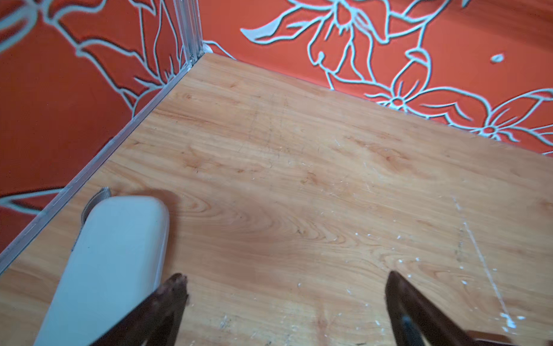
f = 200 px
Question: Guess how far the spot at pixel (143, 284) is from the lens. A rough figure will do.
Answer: 18 cm

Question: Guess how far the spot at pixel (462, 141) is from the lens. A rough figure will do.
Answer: 43 cm

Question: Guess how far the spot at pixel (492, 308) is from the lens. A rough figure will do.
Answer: 24 cm

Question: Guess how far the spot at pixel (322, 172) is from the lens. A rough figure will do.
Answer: 33 cm

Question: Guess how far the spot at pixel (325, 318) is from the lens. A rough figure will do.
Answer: 22 cm

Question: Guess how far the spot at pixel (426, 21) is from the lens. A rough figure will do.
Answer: 35 cm

